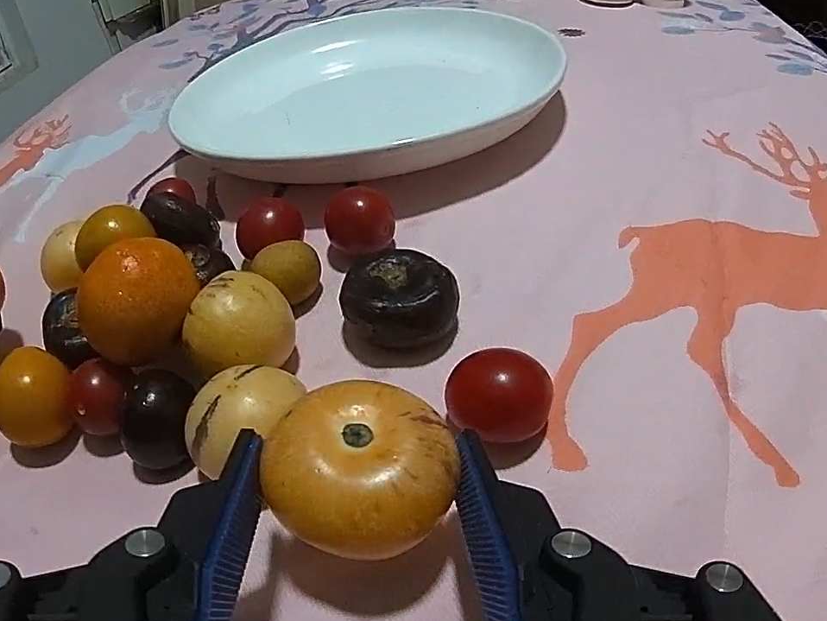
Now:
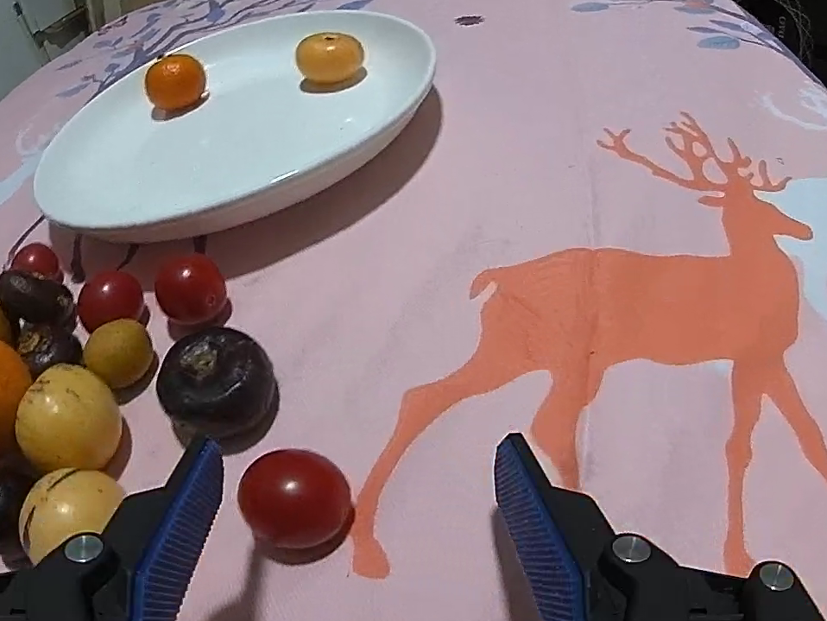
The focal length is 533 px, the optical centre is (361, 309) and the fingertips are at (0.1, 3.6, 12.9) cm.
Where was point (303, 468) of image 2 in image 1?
[513, 363]
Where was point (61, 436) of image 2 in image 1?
[244, 332]
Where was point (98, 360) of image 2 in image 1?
[272, 273]
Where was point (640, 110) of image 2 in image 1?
[734, 117]
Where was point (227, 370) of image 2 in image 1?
[420, 282]
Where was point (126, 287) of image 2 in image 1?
[288, 215]
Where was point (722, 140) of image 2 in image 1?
[804, 148]
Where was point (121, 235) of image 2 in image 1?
[273, 171]
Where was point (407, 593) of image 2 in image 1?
[608, 482]
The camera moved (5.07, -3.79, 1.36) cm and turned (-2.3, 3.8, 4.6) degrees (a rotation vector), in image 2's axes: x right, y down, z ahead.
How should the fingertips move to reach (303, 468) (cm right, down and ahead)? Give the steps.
In image 1: (513, 363)
Lens distortion: small
Corrected for the turn = (513, 363) rotated by (2.3, -3.8, -4.6) degrees = (478, 330)
Shift in x = 478 − 303 = 175 px
Pixels from centre = 478 − 361 = 117 px
Depth = (focal length × move right − pixels from centre × move ahead) / shift = (533 × 5.07 − 117 × 1.36) / 175 = (2702.31 − 159.12) / 175 = 2543.19 / 175 = 14.5 cm
Right of the camera ≈ -1.7 cm
Down from the camera ≈ 4.5 cm
From the fingertips = (right, down, depth) − fingertips = (-1.7, 4.5, 14.5) − (0.1, 3.6, 12.9) = (-1.8, 0.9, 1.6) cm
Would the fingertips close on that exact spot? maybe
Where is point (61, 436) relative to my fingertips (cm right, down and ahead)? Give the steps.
In image 1: (244, 332)
Lens distortion: too large to triangulate
Depth by eye ≈ 15.3 cm
Right of the camera ≈ -10.0 cm
Down from the camera ≈ 4.2 cm
From the fingertips = (right, down, depth) − fingertips = (-10.0, 4.2, 15.3) − (0.1, 3.6, 12.9) = (-10.1, 0.6, 2.4) cm
Would the fingertips close on that exact spot? no
